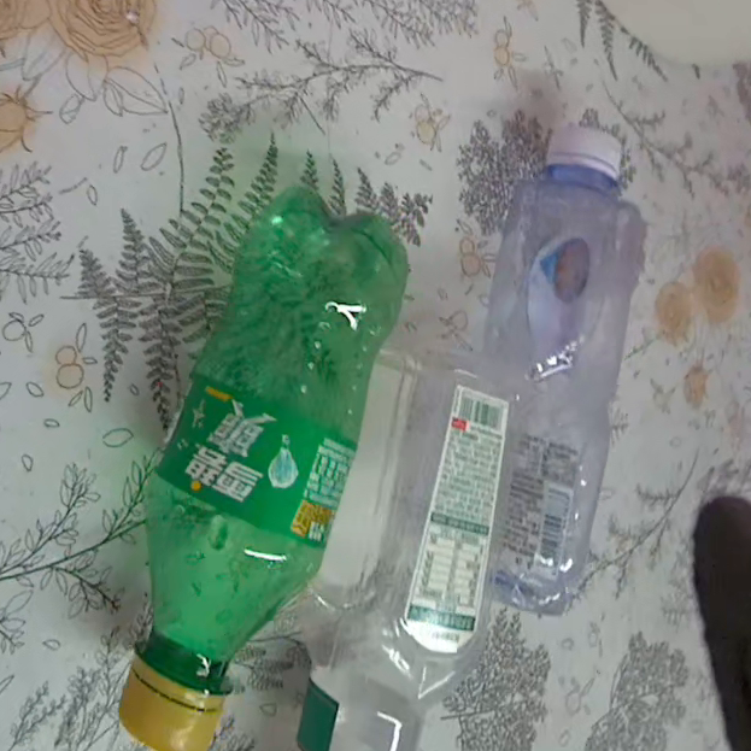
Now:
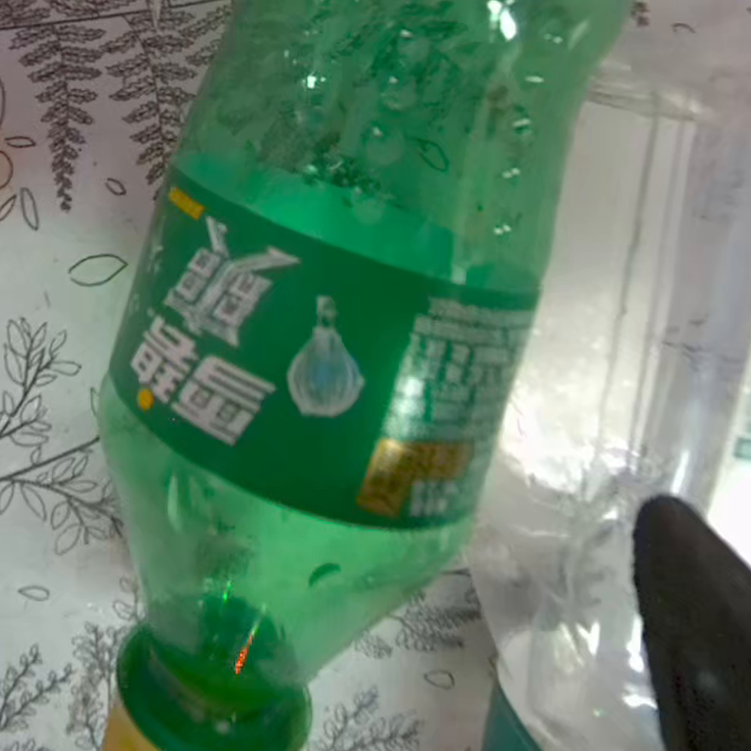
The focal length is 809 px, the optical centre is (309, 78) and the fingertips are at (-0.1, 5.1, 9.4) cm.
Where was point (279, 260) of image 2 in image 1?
[267, 418]
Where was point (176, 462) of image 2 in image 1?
[212, 514]
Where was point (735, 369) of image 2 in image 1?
[431, 484]
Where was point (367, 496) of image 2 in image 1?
[294, 526]
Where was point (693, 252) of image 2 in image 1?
[412, 445]
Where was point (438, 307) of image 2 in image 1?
[326, 442]
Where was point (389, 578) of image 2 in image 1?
[294, 574]
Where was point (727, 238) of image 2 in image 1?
[425, 438]
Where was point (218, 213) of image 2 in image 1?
[238, 398]
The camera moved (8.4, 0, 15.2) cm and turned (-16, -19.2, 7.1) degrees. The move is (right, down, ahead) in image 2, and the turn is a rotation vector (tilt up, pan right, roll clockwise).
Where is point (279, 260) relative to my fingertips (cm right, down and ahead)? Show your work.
Match in image 1: (267, 418)
Lens distortion: small
Corrected for the turn = (267, 418) rotated by (16, 19.2, -7.1) degrees = (567, 168)
Disparity in x = 567 − 279 = 288 px
Pixels from centre = 567 − 309 = 258 px
Depth = (focal length × move right − pixels from centre × move ahead) / disparity = (809 × 8.4 − 258 × 15.2) / 288 = (6795.6 − 3921.6) / 288 = 2874 / 288 = 10.0 cm
Right of the camera ≈ -0.4 cm
Down from the camera ≈ 2.1 cm
From the fingertips = (right, down, depth) − fingertips = (-0.4, 2.1, 10.0) − (-0.1, 5.1, 9.4) = (-0.3, -3.0, 0.6) cm
Would the fingertips close on that exact spot? no
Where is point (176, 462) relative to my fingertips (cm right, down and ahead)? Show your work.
Match in image 1: (212, 514)
Lens distortion: small
Corrected for the turn = (212, 514) rotated by (16, 19.2, -7.1) degrees = (521, 252)
Disparity in x = 521 − 176 = 345 px
Pixels from centre = 521 − 309 = 212 px
Depth = (focal length × move right − pixels from centre × move ahead) / disparity = (809 × 8.4 − 212 × 15.2) / 345 = (6795.6 − 3222.4) / 345 = 3573.2 / 345 = 10.4 cm
Right of the camera ≈ -1.7 cm
Down from the camera ≈ 4.6 cm
From the fingertips = (right, down, depth) − fingertips = (-1.7, 4.6, 10.4) − (-0.1, 5.1, 9.4) = (-1.6, -0.5, 1.0) cm
Would the fingertips close on that exact spot? maybe
